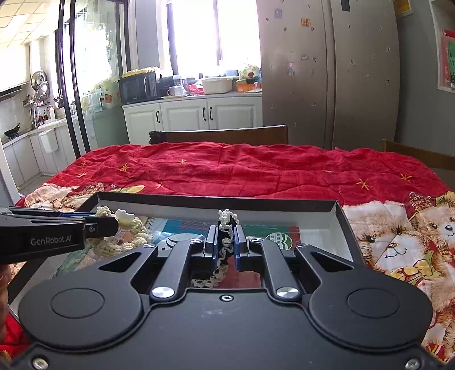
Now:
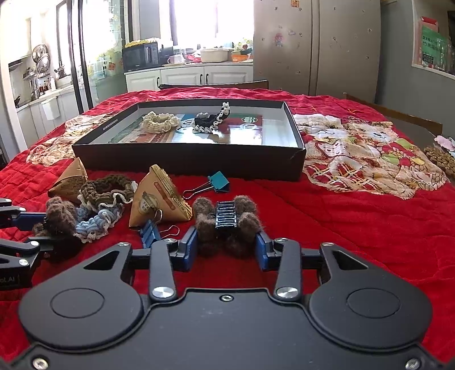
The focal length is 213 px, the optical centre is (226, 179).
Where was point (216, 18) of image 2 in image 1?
[218, 43]
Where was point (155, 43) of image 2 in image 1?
[154, 73]
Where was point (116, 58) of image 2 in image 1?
[113, 89]
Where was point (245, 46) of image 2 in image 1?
[251, 74]
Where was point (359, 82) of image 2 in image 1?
[380, 111]
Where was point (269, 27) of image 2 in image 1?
[278, 51]
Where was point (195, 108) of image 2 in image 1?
[183, 211]
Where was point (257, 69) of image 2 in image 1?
[267, 102]
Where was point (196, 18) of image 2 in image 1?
[196, 44]
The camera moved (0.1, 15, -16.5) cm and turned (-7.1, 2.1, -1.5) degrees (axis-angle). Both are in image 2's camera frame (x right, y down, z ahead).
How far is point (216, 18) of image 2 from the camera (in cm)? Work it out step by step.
In image 1: (218, 43)
Lens distortion: too large to triangulate
Depth by eye ≈ 178.4 cm
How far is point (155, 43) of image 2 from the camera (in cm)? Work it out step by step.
In image 1: (154, 73)
Lens distortion: too large to triangulate
Depth by eye ≈ 164.7 cm
